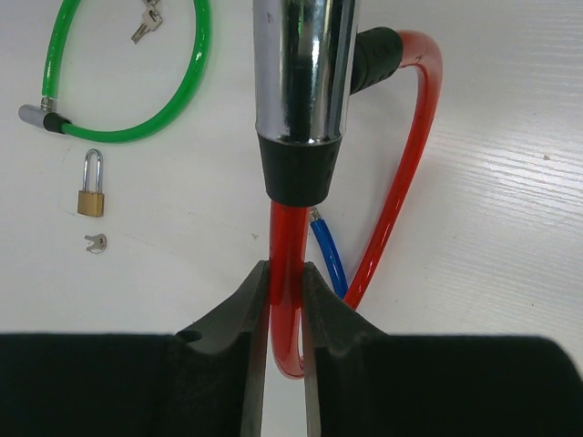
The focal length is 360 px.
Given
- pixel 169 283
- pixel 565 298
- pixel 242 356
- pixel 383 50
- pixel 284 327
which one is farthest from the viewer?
pixel 169 283

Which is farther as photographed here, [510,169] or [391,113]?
[391,113]

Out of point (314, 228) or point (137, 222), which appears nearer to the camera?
point (314, 228)

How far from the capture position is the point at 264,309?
10.3 centimetres

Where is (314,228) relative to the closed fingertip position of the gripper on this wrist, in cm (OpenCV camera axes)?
(2.1, -1.4, 14.1)

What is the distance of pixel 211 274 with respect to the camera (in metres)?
0.35

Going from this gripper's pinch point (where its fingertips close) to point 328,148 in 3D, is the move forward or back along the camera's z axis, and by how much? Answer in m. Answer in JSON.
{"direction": "back", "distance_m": 0.057}

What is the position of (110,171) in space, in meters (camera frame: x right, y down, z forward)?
(-0.199, -0.056, 0.381)

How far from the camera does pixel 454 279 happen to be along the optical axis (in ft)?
0.86

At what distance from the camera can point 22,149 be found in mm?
433

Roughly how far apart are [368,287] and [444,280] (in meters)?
0.06

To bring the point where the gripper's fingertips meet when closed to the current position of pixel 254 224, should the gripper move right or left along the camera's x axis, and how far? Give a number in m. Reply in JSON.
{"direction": "left", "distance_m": 0.032}

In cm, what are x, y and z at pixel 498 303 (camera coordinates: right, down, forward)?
(14.8, 5.8, 25.4)

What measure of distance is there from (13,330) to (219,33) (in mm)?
481

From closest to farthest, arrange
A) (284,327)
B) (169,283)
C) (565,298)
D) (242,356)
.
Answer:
(242,356), (284,327), (565,298), (169,283)

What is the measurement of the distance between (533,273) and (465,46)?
16.5cm

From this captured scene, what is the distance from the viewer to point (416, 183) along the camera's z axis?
265mm

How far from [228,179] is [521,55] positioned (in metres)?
0.24

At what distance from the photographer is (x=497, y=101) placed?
0.785 feet

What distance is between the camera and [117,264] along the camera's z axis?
0.39 meters

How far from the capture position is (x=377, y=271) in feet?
0.93

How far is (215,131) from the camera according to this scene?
326mm

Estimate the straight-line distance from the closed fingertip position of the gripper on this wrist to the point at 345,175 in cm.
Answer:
15.4

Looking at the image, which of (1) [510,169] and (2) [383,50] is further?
(1) [510,169]

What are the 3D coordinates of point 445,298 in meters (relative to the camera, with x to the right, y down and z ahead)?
(0.115, 0.057, 0.267)

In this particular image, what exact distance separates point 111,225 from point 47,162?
12.2 centimetres

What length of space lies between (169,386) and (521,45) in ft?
0.94
